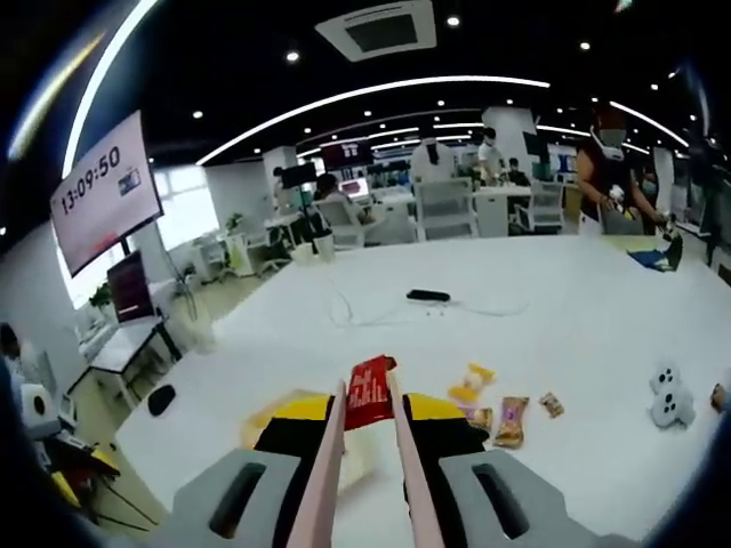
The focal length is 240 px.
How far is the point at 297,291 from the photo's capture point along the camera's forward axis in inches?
32.68

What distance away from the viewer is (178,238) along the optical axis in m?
3.616

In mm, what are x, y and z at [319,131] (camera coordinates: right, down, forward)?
(-1245, -3721, 4999)

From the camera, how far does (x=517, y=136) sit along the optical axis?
378.4 centimetres

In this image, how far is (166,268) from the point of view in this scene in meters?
3.322

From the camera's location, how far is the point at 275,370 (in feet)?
1.525

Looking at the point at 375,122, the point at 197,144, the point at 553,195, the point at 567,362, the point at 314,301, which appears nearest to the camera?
the point at 567,362

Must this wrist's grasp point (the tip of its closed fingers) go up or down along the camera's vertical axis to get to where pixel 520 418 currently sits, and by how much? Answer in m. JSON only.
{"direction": "down", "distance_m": 0.130}

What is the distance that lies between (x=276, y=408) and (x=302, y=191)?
394.3 cm

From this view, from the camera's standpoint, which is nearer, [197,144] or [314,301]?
[314,301]

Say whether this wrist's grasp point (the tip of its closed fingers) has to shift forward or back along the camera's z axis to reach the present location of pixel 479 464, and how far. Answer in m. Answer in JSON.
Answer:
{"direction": "back", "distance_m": 0.080}

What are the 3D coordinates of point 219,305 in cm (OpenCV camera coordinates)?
(-206.0, 30.4, 285.2)

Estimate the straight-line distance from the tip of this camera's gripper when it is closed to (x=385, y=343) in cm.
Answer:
37.4

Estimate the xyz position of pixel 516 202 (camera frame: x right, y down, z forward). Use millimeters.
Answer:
(1832, -1008, 2494)

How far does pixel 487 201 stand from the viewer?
7.771 feet

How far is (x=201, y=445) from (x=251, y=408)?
136mm

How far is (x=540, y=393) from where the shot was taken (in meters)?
0.283

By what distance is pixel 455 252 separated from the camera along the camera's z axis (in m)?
0.895

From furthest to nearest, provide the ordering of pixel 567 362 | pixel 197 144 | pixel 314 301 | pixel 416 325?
pixel 197 144 → pixel 314 301 → pixel 416 325 → pixel 567 362

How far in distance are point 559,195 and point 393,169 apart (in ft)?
12.885

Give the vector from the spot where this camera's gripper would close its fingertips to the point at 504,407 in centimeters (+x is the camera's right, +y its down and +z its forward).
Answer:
(18.5, 12.6, 15.3)

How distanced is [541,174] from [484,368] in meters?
3.800

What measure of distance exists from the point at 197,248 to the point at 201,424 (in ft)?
14.842

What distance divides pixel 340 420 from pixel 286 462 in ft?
0.115

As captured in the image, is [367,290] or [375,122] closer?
[367,290]

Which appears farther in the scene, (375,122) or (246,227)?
(375,122)

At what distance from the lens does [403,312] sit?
1.930 feet
